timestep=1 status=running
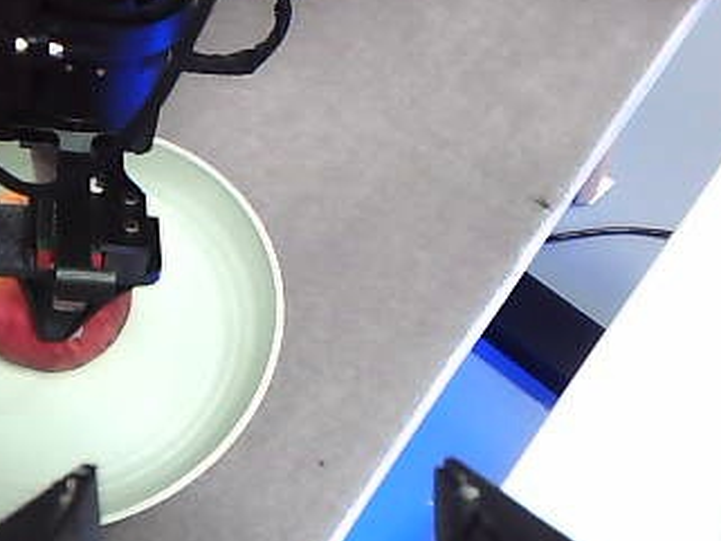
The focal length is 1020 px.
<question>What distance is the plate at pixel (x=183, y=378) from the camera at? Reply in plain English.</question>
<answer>Relative to the camera, the plate at pixel (x=183, y=378) sits at a depth of 44.4 centimetres.</answer>
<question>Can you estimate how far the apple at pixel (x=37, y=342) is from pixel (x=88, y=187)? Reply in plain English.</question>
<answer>Straight-line distance, pixel (x=88, y=187) to the apple at pixel (x=37, y=342): 8.1 centimetres.</answer>
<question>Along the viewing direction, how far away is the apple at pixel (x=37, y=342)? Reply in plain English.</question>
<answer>The depth of the apple at pixel (x=37, y=342) is 39.5 centimetres.</answer>
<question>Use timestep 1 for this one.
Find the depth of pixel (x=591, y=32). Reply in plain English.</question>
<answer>The distance from the camera to pixel (x=591, y=32) comes out to 56.2 centimetres.</answer>
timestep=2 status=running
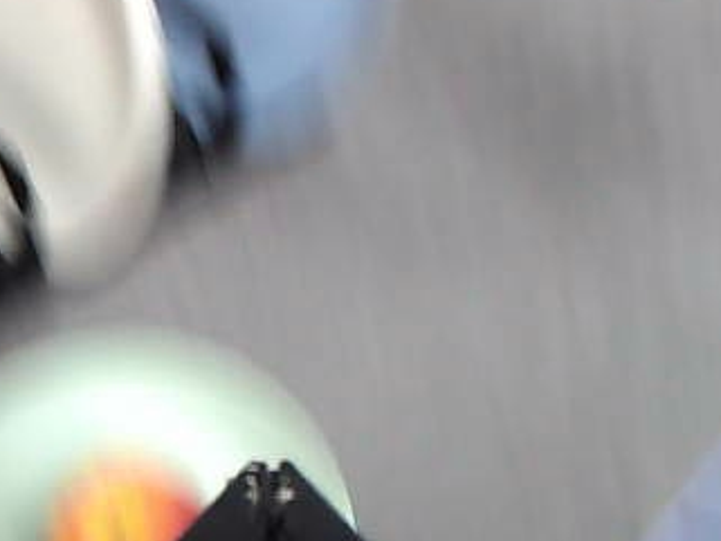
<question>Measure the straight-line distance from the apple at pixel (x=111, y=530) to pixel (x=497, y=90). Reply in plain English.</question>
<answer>The distance of the apple at pixel (x=111, y=530) from pixel (x=497, y=90) is about 39.8 centimetres.</answer>
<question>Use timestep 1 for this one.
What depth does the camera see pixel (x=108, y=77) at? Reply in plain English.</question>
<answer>Pixel (x=108, y=77) is at a depth of 29.8 centimetres.</answer>
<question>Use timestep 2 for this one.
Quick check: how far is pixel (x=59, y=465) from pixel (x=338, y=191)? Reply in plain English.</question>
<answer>The distance from pixel (x=59, y=465) to pixel (x=338, y=191) is 22.8 centimetres.</answer>
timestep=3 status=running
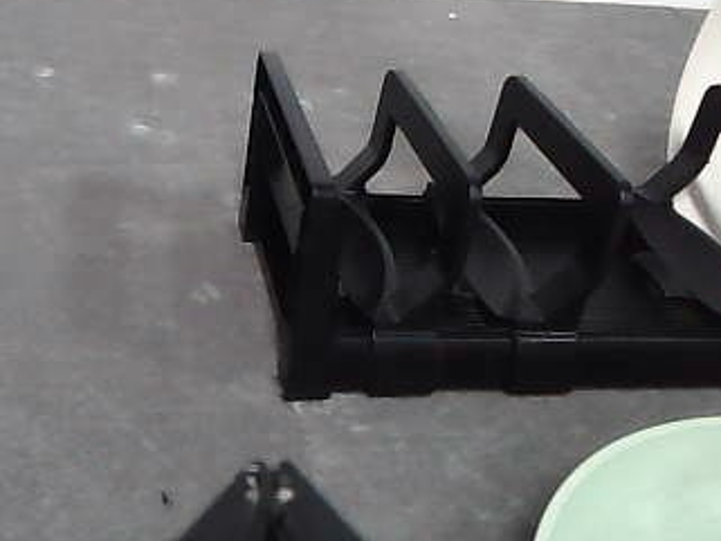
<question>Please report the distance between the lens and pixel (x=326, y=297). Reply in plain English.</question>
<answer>The camera is separated from pixel (x=326, y=297) by 33.3 centimetres.</answer>
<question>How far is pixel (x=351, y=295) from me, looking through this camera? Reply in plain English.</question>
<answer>From the lens, pixel (x=351, y=295) is about 37.3 centimetres away.</answer>
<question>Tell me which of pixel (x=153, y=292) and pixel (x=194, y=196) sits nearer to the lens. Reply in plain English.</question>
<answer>When pixel (x=153, y=292) and pixel (x=194, y=196) are compared by distance to the camera, the closer is pixel (x=153, y=292).</answer>
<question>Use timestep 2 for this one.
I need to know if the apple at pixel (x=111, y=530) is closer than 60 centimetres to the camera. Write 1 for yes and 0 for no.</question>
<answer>1</answer>
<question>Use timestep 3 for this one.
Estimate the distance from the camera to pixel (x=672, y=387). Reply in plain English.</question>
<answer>Seen from the camera, pixel (x=672, y=387) lies at a depth of 38.2 centimetres.</answer>
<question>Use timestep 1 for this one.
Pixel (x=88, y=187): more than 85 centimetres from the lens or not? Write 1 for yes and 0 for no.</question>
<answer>0</answer>
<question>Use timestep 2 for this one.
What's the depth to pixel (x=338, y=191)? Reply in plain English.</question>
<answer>Pixel (x=338, y=191) appears at a camera distance of 59.3 centimetres.</answer>
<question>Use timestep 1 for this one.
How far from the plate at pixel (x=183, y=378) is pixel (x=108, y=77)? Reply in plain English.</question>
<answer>Measured point to point, pixel (x=108, y=77) and the plate at pixel (x=183, y=378) are 18.0 centimetres apart.</answer>
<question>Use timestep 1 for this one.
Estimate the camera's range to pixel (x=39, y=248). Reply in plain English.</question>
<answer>The distance from the camera to pixel (x=39, y=248) is 35.7 centimetres.</answer>
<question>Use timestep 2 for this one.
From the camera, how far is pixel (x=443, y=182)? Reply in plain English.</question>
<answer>The camera depth at pixel (x=443, y=182) is 61.2 centimetres.</answer>
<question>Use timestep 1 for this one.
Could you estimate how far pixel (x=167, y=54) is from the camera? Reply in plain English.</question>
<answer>Pixel (x=167, y=54) sits 30.4 centimetres from the camera.</answer>
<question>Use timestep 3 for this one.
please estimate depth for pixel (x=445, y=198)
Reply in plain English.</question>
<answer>Relative to the camera, pixel (x=445, y=198) sits at a depth of 35.2 centimetres.</answer>
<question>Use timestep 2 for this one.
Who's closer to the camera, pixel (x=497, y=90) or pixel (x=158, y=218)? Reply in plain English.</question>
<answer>Of pixel (x=497, y=90) and pixel (x=158, y=218), the shallower in depth is pixel (x=158, y=218).</answer>
